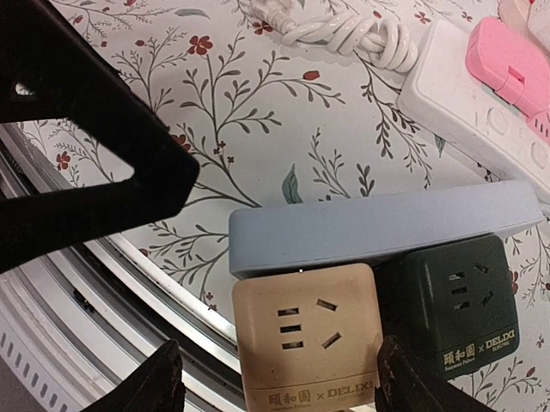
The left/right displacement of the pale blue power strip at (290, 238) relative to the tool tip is 0.5 centimetres to the right.
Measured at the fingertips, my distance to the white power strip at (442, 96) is 15.6 centimetres.
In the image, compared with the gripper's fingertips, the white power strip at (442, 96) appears higher.
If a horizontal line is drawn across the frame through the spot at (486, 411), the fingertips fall above it.
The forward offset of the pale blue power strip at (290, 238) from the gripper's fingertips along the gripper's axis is 3.7 centimetres.
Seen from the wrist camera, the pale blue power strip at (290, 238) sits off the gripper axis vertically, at 2.6 centimetres up.
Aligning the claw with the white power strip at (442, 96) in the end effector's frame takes 9.5 centimetres to the right and 8.4 centimetres up.
